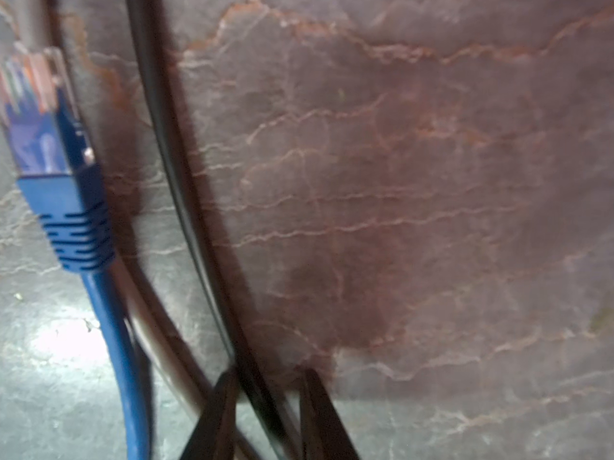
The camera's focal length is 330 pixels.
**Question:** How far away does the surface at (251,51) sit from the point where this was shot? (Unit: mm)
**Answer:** 74 mm

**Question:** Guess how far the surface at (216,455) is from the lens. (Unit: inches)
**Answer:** 2.6 in

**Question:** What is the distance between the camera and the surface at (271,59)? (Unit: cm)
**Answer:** 7.5 cm

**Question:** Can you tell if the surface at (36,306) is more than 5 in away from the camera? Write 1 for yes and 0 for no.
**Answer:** 0

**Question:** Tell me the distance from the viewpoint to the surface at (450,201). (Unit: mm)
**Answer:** 91 mm

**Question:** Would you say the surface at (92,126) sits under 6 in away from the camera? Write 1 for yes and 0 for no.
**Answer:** 1

